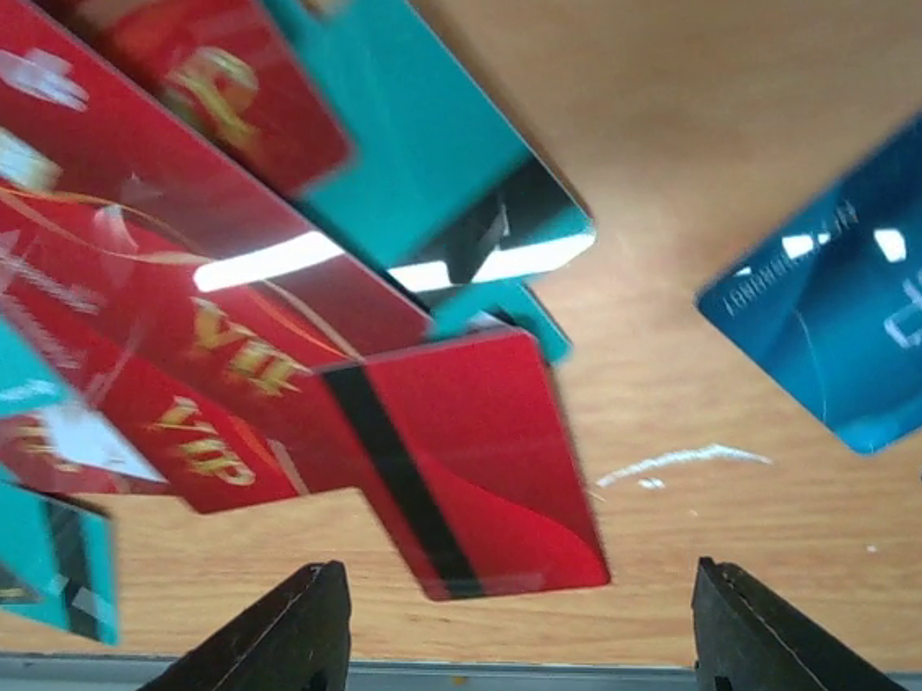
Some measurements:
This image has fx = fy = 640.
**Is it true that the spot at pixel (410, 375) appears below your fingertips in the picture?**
no

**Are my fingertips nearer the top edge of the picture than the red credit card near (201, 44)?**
no

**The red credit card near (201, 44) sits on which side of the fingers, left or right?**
left

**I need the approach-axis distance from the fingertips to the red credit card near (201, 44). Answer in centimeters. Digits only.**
4.1

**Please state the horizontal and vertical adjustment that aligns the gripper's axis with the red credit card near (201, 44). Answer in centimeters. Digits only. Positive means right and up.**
-5.1, 7.5

